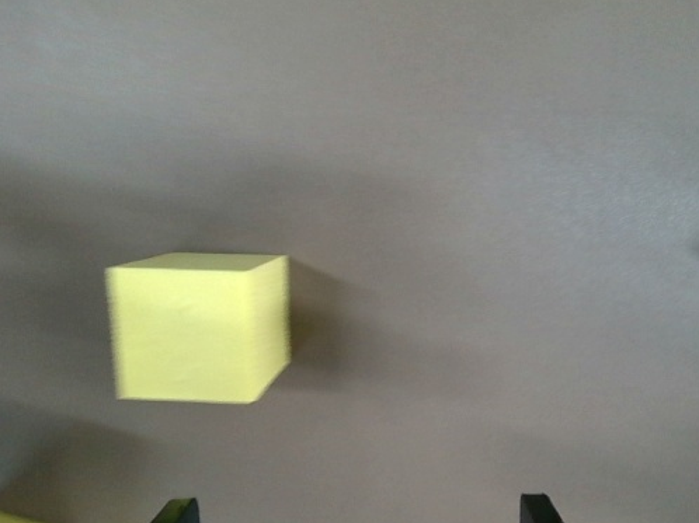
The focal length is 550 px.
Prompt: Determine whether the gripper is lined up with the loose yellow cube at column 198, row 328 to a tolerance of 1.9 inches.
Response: no

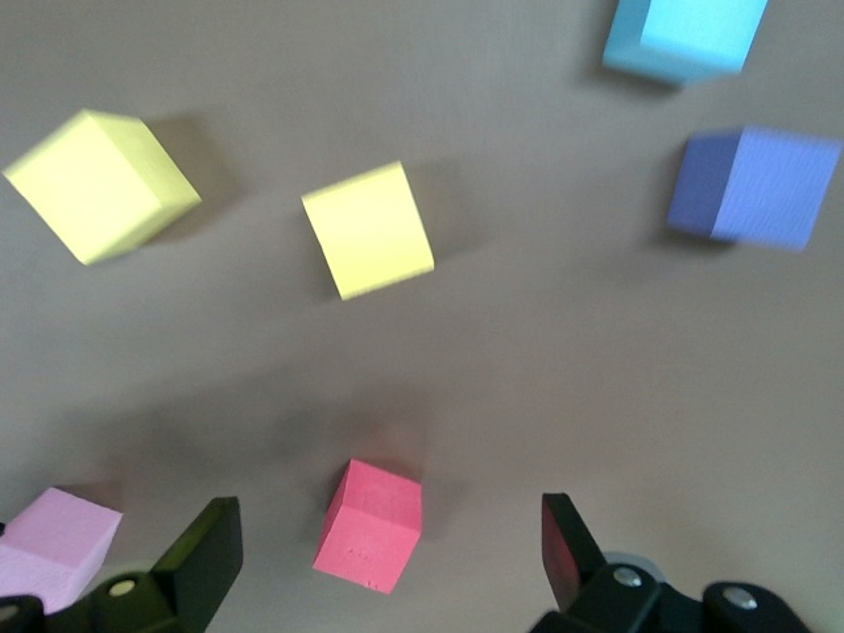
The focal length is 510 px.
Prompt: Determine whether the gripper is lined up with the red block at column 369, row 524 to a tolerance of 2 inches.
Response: no

